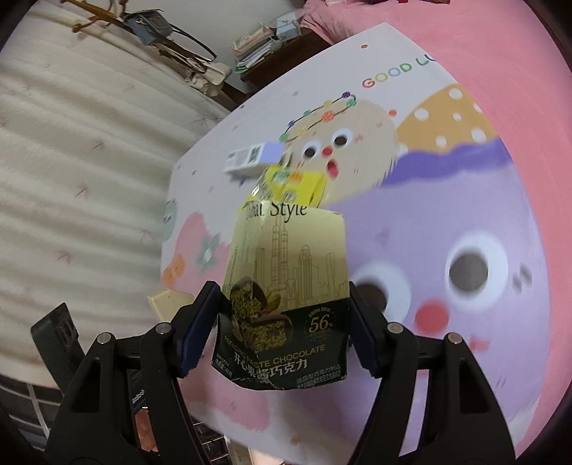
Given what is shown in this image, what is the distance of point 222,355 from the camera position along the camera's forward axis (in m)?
0.093

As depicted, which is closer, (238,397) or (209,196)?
(238,397)

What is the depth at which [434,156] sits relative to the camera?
0.165 meters

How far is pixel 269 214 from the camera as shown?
0.098 meters

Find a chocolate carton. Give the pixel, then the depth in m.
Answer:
[286, 297], 0.090 m

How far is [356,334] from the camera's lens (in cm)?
8.6

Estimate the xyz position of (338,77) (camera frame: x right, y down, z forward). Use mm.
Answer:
(88, -225, 270)

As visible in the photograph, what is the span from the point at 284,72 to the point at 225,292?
3.787 ft

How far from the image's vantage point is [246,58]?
0.882 m

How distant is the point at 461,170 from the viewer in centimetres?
14.4

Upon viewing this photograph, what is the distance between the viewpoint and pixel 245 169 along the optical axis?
307 millimetres

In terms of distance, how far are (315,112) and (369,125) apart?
0.092m

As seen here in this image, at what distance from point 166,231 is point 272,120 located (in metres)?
0.372

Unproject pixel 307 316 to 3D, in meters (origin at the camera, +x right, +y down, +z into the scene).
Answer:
(0.012, 0.040, 0.091)

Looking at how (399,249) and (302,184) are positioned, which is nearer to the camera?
(399,249)

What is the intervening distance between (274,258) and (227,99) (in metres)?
1.296

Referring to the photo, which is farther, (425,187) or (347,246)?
(347,246)

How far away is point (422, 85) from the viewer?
0.180 meters
